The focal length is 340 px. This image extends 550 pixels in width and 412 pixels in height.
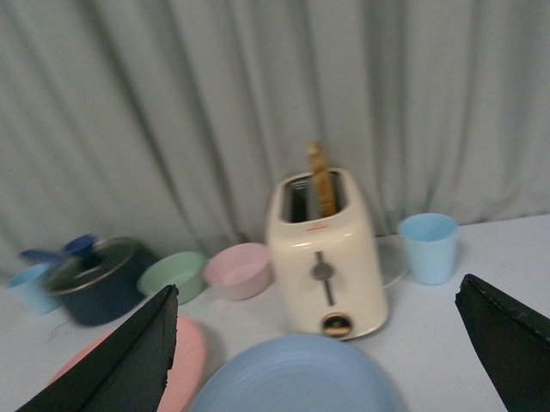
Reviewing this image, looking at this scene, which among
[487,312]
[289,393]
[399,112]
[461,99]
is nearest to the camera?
[487,312]

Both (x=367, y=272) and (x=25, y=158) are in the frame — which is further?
(x=25, y=158)

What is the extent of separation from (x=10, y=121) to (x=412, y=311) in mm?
709

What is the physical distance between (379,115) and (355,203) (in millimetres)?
160

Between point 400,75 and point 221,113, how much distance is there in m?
0.26

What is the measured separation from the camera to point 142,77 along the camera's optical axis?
1.716 feet

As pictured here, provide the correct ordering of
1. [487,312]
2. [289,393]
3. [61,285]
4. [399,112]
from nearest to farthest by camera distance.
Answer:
1. [487,312]
2. [289,393]
3. [399,112]
4. [61,285]

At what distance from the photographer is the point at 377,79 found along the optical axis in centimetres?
48.0

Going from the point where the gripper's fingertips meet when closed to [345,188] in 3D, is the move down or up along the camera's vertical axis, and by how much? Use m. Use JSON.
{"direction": "up", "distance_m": 0.053}

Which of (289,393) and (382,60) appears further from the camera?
(382,60)

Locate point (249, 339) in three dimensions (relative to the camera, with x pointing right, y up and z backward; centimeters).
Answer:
(-3.8, -18.8, -49.5)

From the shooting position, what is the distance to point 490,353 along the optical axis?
3.42 inches

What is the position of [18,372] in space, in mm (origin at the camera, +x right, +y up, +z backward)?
(-425, -270, -561)

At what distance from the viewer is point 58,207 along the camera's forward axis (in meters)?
0.67

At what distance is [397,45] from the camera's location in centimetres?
45.4

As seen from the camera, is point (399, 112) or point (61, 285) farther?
point (61, 285)

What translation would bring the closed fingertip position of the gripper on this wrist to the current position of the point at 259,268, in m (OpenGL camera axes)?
(-0.038, -0.082, -0.518)

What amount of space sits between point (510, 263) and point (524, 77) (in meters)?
0.26

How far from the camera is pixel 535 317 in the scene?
0.256 feet

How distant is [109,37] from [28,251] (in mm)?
515

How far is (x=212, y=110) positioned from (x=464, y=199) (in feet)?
1.40

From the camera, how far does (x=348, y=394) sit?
0.38 metres

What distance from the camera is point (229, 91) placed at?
50.3 cm

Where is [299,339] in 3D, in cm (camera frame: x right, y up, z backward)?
(3.0, -16.5, -43.5)

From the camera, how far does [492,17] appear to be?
1.378 ft

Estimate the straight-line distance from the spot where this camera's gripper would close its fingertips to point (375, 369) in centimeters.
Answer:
32.9

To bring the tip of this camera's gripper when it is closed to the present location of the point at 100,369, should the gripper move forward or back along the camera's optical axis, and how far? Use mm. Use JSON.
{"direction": "back", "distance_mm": 33}
